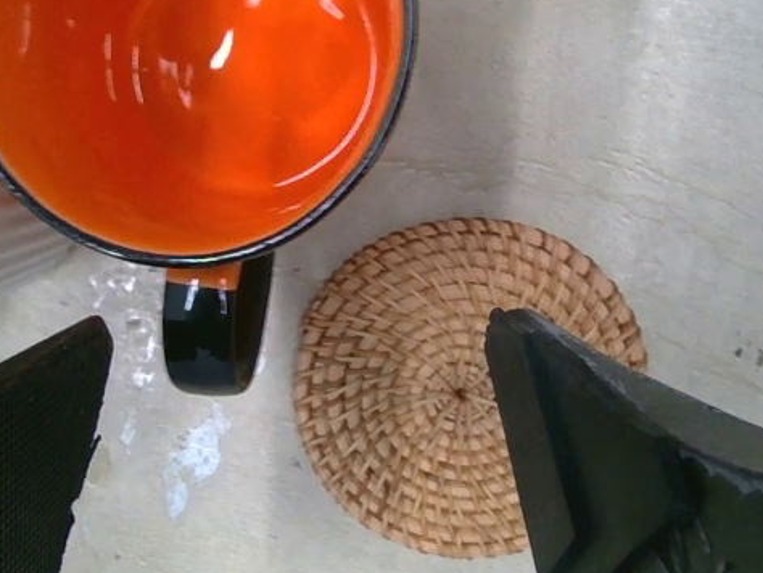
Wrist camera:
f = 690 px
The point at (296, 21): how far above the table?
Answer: approx. 1.7 centimetres
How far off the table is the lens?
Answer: approx. 20.9 centimetres
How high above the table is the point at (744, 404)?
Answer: approx. 0.0 centimetres
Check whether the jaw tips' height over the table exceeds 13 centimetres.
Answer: no
